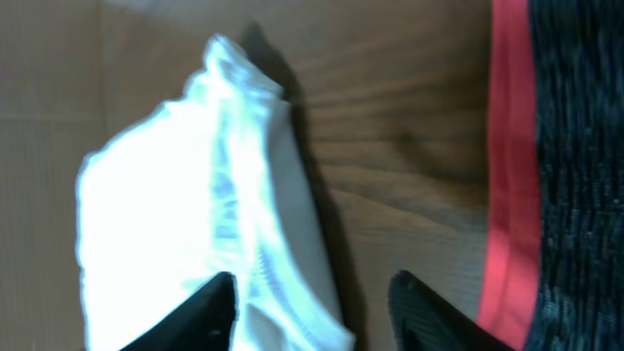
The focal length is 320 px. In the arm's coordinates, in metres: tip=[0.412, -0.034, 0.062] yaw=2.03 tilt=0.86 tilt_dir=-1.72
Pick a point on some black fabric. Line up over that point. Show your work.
Black fabric: pixel (577, 28)
Going straight down, the gripper lands at: (415, 248)
Error right in the image ≈ 0.057 m
Error up in the image ≈ 0.080 m
Image right, in the arm's axes = (cos(yaw), sin(yaw)) = (cos(2.03), sin(2.03)) = (-0.443, 0.896)
Image up, in the arm's axes = (-sin(yaw), cos(yaw)) = (-0.896, -0.443)
Move = error right × image right + error up × image up = 0.057 × (-0.443, 0.896) + 0.080 × (-0.896, -0.443) = (-0.097, 0.016) m
Target = tip + move = (0.412, -0.034) + (-0.097, 0.016) = (0.315, -0.018) m
Length of the move = √((-0.097)² + 0.016²) = 0.098 m
Lined up to begin with (within 0.02 m)? 0.098 ≥ 0.02, so no
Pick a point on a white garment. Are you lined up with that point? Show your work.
White garment: pixel (196, 209)
Going straight down, the gripper lands at: (415, 248)
Error right in the image ≈ -0.101 m
Error up in the image ≈ 0.014 m
Image right, in the arm's axes = (cos(yaw), sin(yaw)) = (cos(2.03), sin(2.03)) = (-0.443, 0.896)
Image up, in the arm's axes = (-sin(yaw), cos(yaw)) = (-0.896, -0.443)
Move = error right × image right + error up × image up = -0.101 × (-0.443, 0.896) + 0.014 × (-0.896, -0.443) = (0.032, -0.097) m
Target = tip + move = (0.412, -0.034) + (0.032, -0.097) = (0.444, -0.131) m
Length of the move = √(0.032² + (-0.097)²) = 0.102 m
Lined up (within 0.02 m)? 0.102 ≥ 0.02, so no
